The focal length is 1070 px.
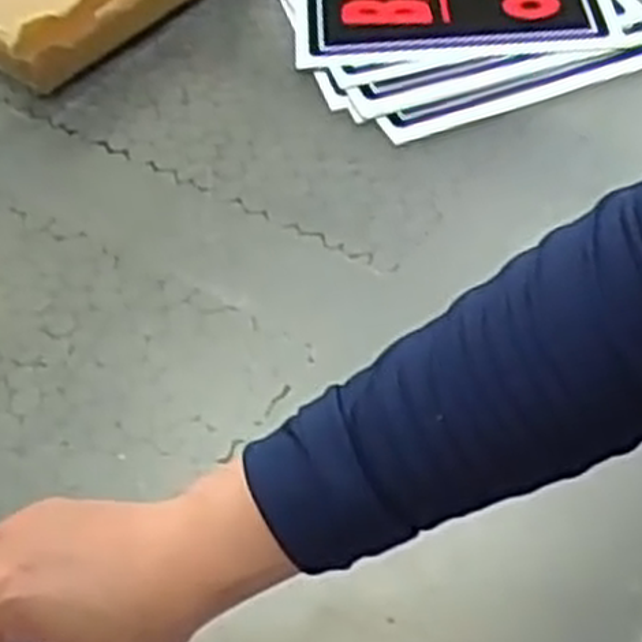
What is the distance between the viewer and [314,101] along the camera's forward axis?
31.62 inches

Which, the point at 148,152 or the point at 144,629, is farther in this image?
the point at 148,152

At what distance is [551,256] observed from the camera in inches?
16.53

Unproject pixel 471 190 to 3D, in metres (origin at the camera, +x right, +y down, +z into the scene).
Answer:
(0.102, -0.088, 0.729)

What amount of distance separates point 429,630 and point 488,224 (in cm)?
28.5

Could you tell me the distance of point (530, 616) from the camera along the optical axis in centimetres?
53.6

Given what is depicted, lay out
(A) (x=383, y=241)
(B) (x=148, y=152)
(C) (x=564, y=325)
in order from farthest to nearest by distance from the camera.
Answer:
(B) (x=148, y=152)
(A) (x=383, y=241)
(C) (x=564, y=325)

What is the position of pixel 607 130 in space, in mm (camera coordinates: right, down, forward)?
(201, -134, 763)

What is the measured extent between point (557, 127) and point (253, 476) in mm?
434

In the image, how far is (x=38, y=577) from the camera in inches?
16.58

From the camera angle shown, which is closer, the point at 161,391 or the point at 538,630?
the point at 538,630

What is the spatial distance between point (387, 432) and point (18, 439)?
0.274 metres

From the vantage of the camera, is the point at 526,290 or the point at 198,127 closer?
the point at 526,290

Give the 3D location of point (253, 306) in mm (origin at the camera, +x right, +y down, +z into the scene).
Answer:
(-42, -9, 668)

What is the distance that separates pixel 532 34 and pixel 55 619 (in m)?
0.597

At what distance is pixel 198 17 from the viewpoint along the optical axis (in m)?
0.885

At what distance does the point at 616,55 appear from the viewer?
81.8 cm

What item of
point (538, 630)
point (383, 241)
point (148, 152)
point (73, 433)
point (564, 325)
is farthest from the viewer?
point (148, 152)

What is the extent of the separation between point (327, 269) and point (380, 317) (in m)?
0.054

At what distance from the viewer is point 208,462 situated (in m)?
0.592

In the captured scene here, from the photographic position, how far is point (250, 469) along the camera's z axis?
44.3 cm

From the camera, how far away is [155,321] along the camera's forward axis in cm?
66.5
